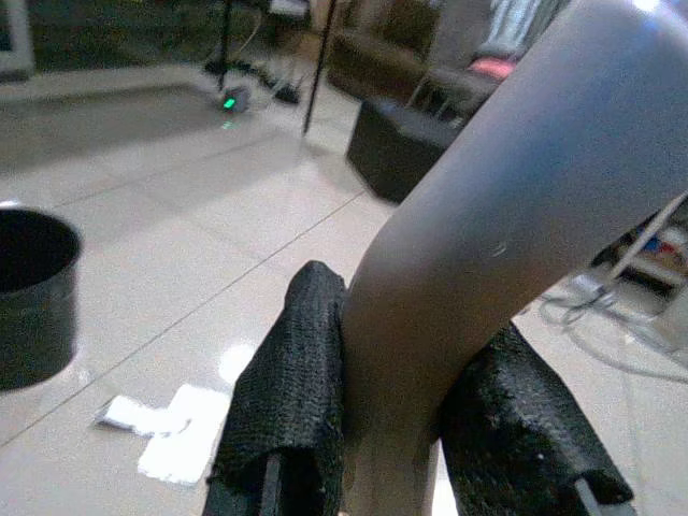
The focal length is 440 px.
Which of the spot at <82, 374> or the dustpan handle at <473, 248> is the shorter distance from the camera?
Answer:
the dustpan handle at <473, 248>
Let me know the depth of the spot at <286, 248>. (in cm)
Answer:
125.8 centimetres
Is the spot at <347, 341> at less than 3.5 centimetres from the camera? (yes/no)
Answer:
no
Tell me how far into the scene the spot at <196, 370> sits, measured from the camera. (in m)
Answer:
0.849 metres
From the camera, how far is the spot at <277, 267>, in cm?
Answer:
117.8 centimetres
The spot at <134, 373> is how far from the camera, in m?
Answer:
0.808 metres
